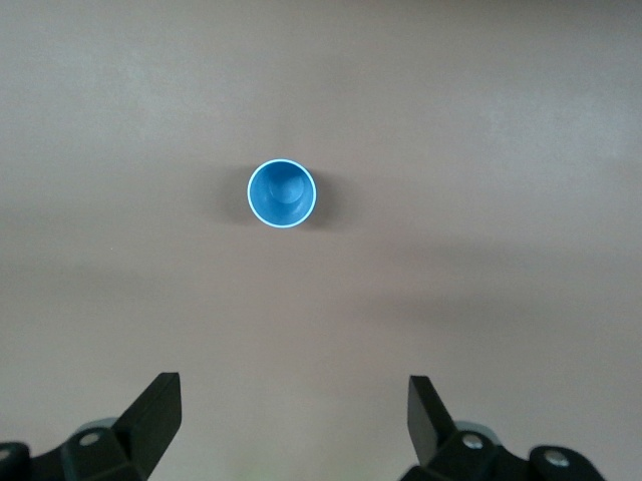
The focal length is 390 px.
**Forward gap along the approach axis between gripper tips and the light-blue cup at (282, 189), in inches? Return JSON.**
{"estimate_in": 16}

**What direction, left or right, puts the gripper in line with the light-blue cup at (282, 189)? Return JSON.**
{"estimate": "left"}

